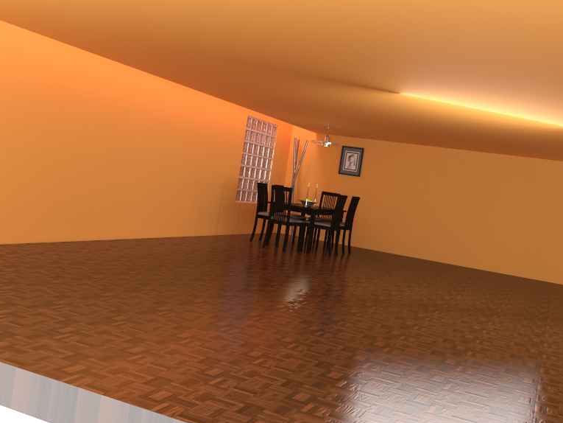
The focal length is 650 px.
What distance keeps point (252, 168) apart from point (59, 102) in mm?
4125

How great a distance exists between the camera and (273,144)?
10.2m

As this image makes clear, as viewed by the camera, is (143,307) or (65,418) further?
(143,307)

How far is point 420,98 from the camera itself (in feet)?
17.6

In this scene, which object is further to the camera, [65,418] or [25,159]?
[25,159]

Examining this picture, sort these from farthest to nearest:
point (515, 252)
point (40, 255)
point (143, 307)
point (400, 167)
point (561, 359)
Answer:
1. point (400, 167)
2. point (515, 252)
3. point (40, 255)
4. point (561, 359)
5. point (143, 307)

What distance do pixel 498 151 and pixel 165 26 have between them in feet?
20.7

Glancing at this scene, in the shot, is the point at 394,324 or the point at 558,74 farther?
the point at 394,324

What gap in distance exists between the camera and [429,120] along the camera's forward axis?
6.75m

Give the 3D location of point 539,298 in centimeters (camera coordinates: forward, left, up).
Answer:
(724, -287, -96)

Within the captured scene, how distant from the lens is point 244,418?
241cm

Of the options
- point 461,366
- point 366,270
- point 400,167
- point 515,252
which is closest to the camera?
point 461,366

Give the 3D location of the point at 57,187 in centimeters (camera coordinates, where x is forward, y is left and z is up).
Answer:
(604, 206, 22)

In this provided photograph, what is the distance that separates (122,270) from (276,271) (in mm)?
1670

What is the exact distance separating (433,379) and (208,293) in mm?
1912

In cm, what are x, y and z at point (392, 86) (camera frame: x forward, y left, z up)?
(499, -86, 96)

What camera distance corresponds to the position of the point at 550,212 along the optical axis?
9.22m

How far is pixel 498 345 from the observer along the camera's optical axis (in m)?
4.37

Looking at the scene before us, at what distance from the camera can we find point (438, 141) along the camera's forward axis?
8.88 metres

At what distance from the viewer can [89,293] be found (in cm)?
412

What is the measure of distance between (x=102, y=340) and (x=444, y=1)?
86.1 inches

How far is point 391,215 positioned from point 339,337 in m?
6.37

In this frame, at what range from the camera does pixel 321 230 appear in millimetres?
10577
